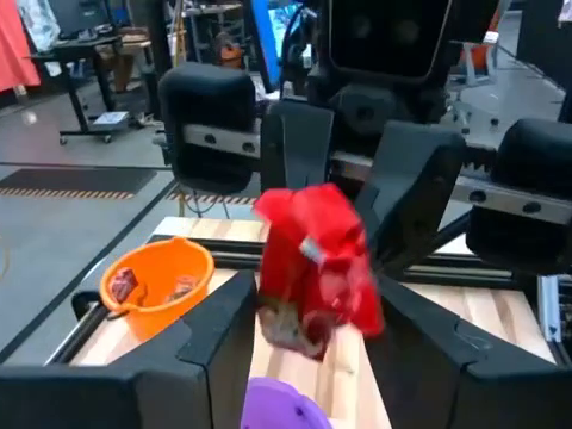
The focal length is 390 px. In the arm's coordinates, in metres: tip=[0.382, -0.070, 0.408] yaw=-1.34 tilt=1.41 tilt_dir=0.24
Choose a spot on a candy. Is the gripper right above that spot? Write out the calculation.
Candy: pixel (314, 273)
Going straight down, the gripper lands at: (308, 285)
Gap right in the image ≈ 0.001 m
Gap up in the image ≈ -0.015 m (as if seen from straight overhead; perspective puts the point's pixel above the landing spot)
Image right, in the arm's axes = (cos(yaw), sin(yaw)) = (cos(-1.34), sin(-1.34)) = (0.229, -0.973)
Image up, in the arm's axes = (-sin(yaw), cos(yaw)) = (0.973, 0.229)
Move = gap right × image right + gap up × image up = 0.001 × (0.229, -0.973) + (-0.015) × (0.973, 0.229) = (-0.014, -0.004) m
Target = tip + move = (0.382, -0.070) + (-0.014, -0.004) = (0.368, -0.074) m
Distance to move = √((-0.014)² + (-0.004)²) = 0.015 m
Lined up (within 0.02 m)? 0.015 < 0.02, so yes
